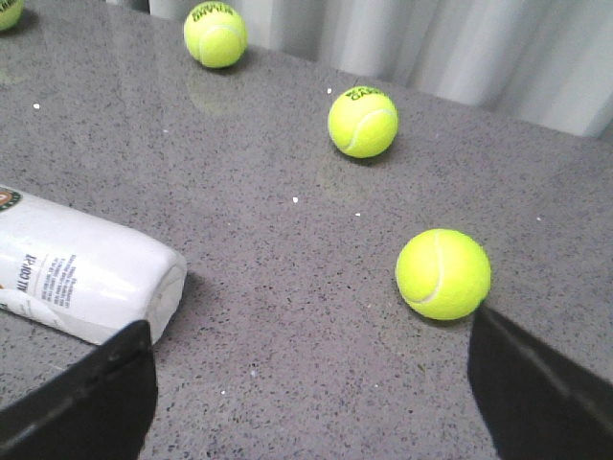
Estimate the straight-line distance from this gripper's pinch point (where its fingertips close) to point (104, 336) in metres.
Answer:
0.196

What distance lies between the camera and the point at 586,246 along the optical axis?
17.34 inches

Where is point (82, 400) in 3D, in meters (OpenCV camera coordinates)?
(-0.038, 0.031, 0.081)

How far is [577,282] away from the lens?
40.9 cm

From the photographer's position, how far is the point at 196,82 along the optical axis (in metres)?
0.525

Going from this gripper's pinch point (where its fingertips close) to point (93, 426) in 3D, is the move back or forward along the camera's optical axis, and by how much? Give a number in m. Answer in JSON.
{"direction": "back", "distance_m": 0.032}

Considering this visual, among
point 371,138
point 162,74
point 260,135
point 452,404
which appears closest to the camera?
point 452,404

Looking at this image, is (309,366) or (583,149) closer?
(309,366)

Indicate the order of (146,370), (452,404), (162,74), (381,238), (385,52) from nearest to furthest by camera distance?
(146,370) → (452,404) → (381,238) → (162,74) → (385,52)

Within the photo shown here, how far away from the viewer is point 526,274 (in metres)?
0.406

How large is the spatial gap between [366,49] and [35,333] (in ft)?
1.501

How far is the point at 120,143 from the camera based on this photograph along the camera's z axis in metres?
0.442

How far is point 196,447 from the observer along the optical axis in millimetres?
278

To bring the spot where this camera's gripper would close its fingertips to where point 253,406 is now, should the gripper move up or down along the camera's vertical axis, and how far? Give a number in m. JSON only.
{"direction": "down", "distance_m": 0.086}

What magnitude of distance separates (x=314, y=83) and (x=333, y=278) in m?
0.279

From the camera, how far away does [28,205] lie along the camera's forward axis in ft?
0.954

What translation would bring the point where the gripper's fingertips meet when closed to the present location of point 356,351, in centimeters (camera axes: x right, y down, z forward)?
(3.5, 6.1, 21.7)

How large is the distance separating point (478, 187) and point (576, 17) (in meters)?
0.225

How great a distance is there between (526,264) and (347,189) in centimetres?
17.0

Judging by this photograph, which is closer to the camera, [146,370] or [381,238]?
[146,370]

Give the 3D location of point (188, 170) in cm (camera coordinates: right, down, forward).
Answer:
(-10.5, -4.4, 43.1)

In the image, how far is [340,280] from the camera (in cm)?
37.3

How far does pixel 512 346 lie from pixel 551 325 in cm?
32.5

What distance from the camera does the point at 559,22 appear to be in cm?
52.6

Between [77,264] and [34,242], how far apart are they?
2.8cm

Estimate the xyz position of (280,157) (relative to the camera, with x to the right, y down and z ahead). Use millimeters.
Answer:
(-23, -60, 461)
